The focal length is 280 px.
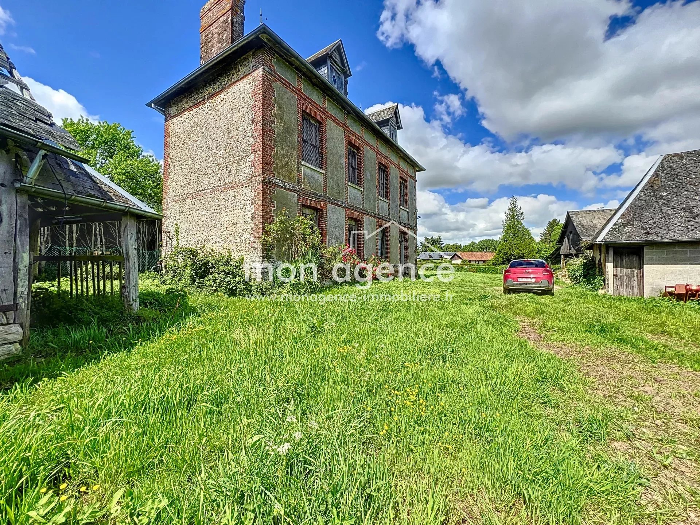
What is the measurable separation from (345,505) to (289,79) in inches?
444

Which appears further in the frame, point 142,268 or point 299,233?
point 142,268

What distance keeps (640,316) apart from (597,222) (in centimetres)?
2172

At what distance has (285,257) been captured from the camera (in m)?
9.18

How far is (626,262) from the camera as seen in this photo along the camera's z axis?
35.6 ft

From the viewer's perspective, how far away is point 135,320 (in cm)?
490

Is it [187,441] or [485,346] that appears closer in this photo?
[187,441]

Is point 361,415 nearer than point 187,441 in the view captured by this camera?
No

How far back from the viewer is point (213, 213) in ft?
32.1

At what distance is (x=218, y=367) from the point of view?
10.3 feet

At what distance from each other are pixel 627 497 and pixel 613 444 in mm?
674

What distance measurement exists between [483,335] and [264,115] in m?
8.45

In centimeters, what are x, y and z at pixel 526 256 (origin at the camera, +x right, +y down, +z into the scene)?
(1995, -68, 3192)

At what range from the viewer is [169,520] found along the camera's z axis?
4.62 feet

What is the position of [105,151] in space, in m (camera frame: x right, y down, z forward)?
(-23.00, -10.41, 26.59)

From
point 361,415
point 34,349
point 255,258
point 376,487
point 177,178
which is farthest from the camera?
point 177,178

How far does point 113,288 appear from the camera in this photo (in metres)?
7.62

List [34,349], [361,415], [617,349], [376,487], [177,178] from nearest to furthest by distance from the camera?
[376,487], [361,415], [34,349], [617,349], [177,178]

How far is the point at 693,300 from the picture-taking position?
9.23m

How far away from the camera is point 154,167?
25172mm

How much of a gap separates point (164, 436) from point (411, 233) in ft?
59.7

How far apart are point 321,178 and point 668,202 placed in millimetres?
13641

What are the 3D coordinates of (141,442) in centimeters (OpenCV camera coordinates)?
(-140, 121, 190)
